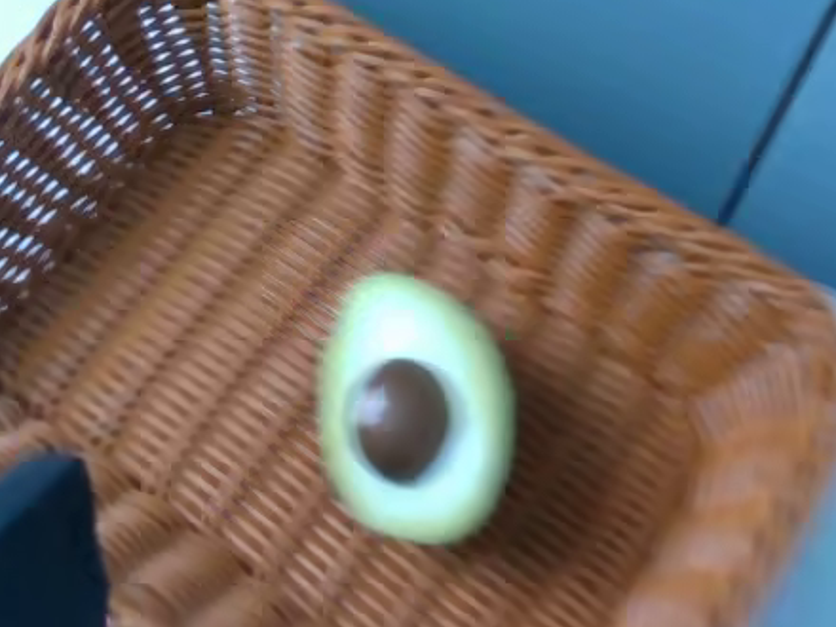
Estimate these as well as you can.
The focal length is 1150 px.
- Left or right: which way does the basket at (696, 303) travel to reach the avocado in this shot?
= left
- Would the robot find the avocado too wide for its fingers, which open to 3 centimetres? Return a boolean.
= true
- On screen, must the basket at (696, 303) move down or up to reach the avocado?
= down
